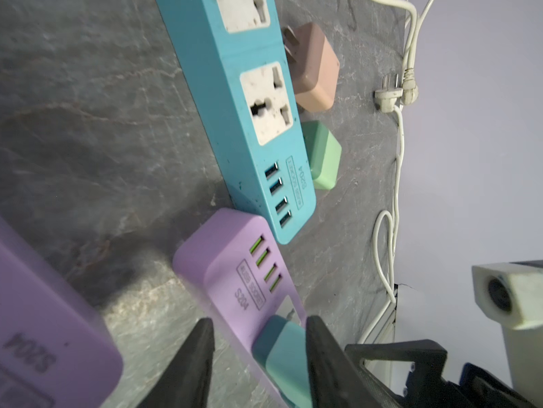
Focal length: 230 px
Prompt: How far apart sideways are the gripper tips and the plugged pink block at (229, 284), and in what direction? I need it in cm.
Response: 1 centimeter to the left.

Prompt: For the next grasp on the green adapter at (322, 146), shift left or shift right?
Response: Right.

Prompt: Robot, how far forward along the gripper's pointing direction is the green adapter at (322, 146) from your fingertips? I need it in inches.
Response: About 4 inches.

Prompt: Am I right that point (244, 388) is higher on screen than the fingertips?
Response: No.

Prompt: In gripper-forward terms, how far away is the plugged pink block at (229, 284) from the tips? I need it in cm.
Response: About 2 centimeters.

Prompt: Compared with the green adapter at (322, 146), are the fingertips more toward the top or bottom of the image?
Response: The fingertips are nearer the bottom of the image than the green adapter at (322, 146).

